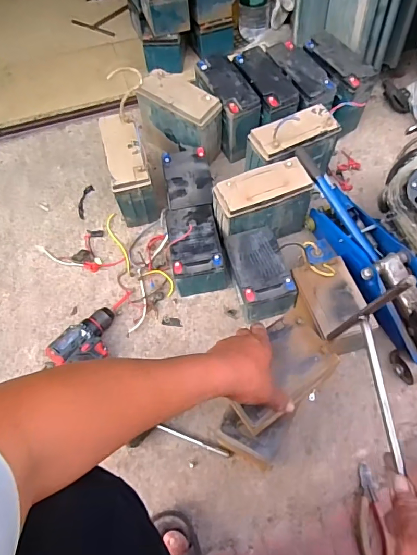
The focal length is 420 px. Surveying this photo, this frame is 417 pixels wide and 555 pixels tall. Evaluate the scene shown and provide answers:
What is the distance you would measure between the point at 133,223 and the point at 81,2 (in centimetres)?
102.8

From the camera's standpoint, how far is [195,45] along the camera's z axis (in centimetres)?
118.4

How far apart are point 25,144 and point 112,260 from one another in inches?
17.28

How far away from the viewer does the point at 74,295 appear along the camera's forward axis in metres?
0.88

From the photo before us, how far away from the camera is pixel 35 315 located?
34.00 inches

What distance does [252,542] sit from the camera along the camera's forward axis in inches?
26.72

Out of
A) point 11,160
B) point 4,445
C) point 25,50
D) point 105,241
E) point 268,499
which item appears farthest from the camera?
point 25,50

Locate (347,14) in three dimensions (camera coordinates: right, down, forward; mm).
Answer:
(336, -637, 996)

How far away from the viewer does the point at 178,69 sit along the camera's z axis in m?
1.18

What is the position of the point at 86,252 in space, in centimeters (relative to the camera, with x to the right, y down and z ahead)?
(-26.9, -5.6, 93.0)

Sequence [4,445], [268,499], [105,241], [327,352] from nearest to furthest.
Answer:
1. [4,445]
2. [327,352]
3. [268,499]
4. [105,241]

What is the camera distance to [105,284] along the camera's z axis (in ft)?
2.92

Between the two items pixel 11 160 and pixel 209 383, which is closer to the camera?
pixel 209 383

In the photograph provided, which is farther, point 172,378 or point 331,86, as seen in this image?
point 331,86

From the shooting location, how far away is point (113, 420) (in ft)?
1.09

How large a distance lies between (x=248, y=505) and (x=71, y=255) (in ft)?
2.00

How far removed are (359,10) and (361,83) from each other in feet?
0.68

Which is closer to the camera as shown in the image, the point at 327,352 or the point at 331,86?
the point at 327,352

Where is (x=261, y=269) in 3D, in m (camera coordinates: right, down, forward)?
(0.098, -0.015, 0.767)

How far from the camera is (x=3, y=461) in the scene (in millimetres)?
238

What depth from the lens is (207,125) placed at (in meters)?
0.88

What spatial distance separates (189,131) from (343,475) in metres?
0.73

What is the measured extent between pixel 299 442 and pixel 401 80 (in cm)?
105.6
